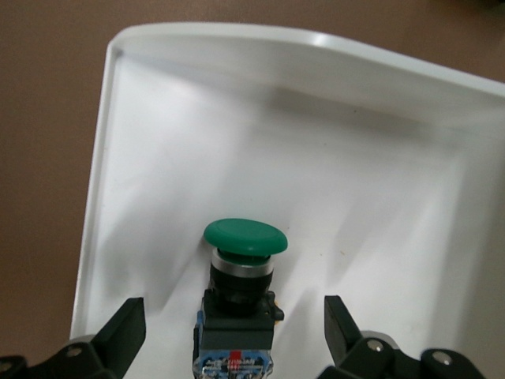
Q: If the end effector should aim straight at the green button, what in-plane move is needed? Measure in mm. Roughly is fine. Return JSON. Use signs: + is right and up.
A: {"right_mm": 6, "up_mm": 42}
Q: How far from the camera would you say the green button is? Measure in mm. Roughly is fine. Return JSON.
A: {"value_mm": 134}
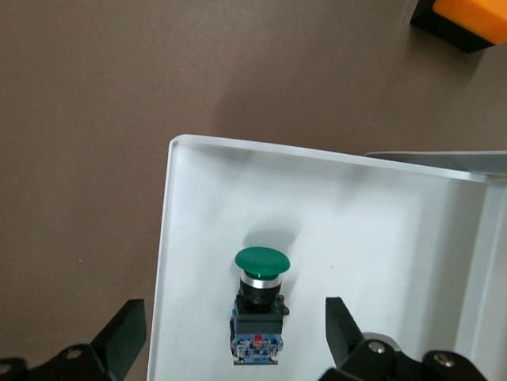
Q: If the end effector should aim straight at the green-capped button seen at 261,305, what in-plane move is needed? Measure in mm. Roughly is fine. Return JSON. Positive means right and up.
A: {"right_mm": 16, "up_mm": -24}
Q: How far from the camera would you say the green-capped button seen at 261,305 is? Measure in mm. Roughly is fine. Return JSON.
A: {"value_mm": 211}
